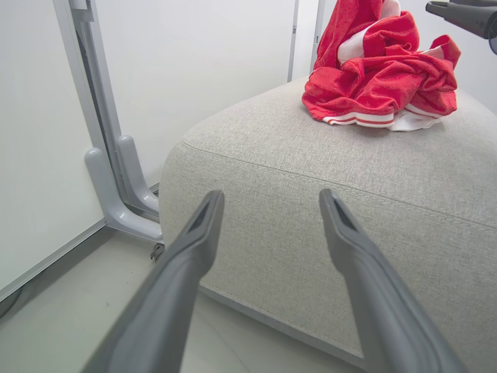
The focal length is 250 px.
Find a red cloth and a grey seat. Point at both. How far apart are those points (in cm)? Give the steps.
Red cloth: at (395, 79), depth ≈ 30.2 cm
Grey seat: at (490, 233), depth ≈ 22.2 cm
Difference in the image plane ≈ 17.6 cm
Depth difference = 30.2 - 22.2 = 8.0 cm
Straight-line distance = √(difference in the image plane² + depth difference²) = √(17.6² + 8.0²) = 19.3 cm
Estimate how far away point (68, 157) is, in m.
0.462
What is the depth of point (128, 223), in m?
0.576
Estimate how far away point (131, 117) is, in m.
0.578
